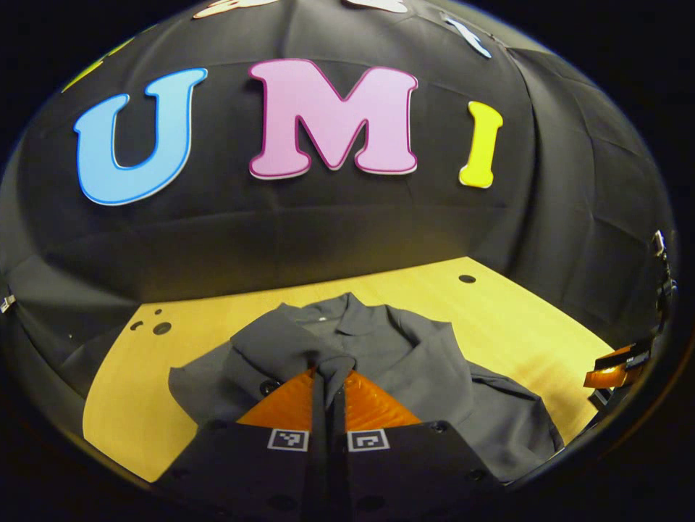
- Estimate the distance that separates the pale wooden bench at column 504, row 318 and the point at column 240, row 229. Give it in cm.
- about 64.0 cm
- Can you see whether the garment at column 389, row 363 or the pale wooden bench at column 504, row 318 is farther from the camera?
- the pale wooden bench
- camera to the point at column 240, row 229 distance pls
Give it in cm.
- about 44.4 cm
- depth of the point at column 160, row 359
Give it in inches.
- about 12.5 in
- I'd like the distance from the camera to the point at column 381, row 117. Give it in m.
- about 0.389 m
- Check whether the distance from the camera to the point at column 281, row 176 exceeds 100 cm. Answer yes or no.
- no
